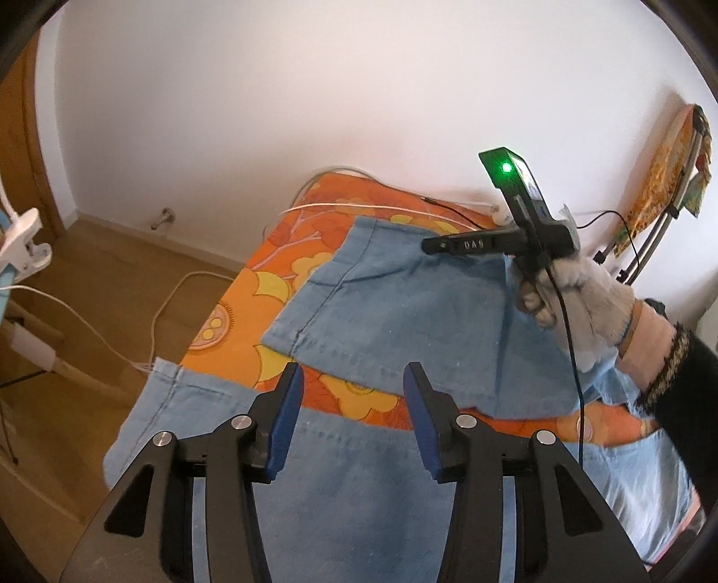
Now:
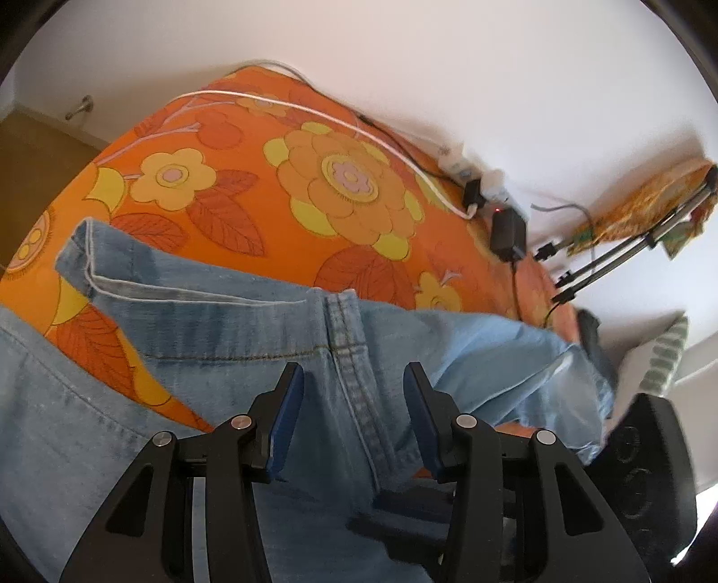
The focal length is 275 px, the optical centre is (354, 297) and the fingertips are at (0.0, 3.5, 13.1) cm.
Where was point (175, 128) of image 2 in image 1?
[303, 237]
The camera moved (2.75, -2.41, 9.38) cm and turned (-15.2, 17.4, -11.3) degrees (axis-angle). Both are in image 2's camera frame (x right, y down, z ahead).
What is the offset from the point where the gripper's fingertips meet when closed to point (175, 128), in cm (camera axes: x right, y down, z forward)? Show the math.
Same point in image 1: (303, 237)
Lens distortion: too large to triangulate
Estimated depth ~ 16.6 cm
Right of the camera ~ -15.5 cm
Down from the camera ~ -14.8 cm
Offset = (right, down, depth) - fingertips = (-15.5, -14.8, 16.6) - (0.0, 3.5, 13.1) = (-15.5, -18.3, 3.5) cm
Is that point where the fingertips would close? no
